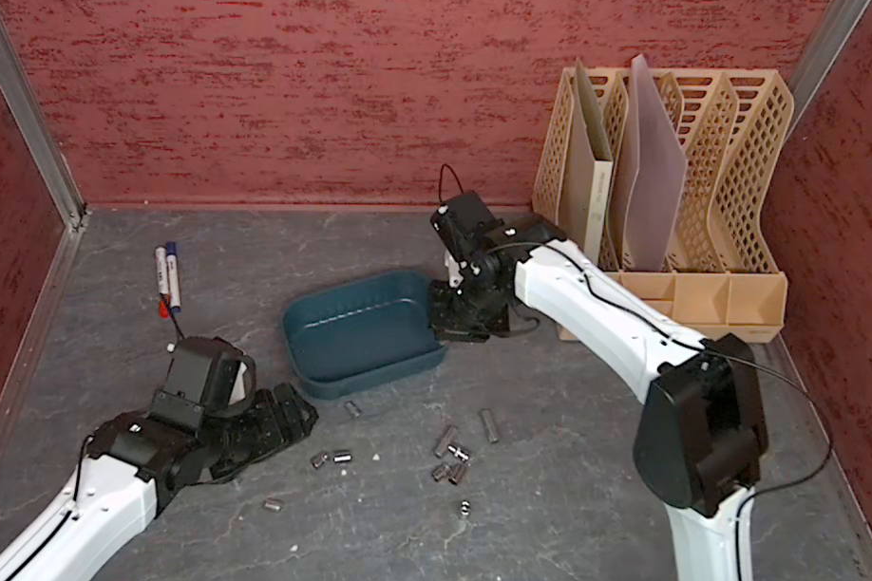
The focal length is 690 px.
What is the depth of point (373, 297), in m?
1.082
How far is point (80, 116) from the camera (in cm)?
111.9
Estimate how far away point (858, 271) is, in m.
0.956
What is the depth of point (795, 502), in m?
0.907
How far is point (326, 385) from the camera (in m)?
0.950
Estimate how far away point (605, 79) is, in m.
1.056
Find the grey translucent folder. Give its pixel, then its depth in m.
(651, 193), 1.050 m
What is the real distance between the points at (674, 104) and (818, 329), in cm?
40.4
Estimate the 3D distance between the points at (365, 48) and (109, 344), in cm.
59.0
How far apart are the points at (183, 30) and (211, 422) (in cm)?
60.4
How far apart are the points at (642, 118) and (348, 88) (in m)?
0.444
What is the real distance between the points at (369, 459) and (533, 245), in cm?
41.9
